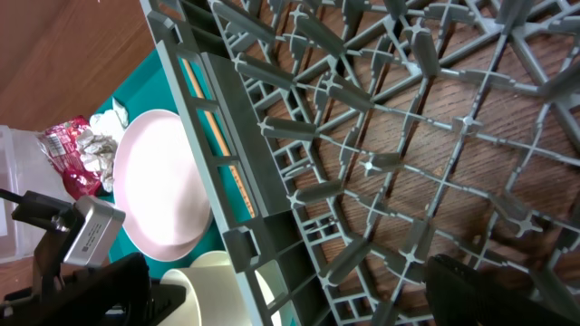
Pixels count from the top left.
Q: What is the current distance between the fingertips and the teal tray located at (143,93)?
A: 386 millimeters
